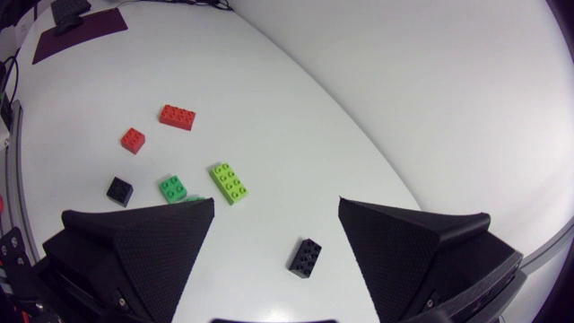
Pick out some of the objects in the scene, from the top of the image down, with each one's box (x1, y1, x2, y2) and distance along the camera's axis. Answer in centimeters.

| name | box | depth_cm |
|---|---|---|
| red toy brick | [160, 104, 196, 130] | 32.8 |
| red toy brick | [121, 127, 145, 154] | 26.2 |
| lime green toy brick | [210, 163, 248, 205] | 31.3 |
| green toy brick | [160, 176, 187, 204] | 26.0 |
| black toy brick | [107, 177, 134, 207] | 21.5 |
| black toy brick | [289, 239, 322, 278] | 28.9 |

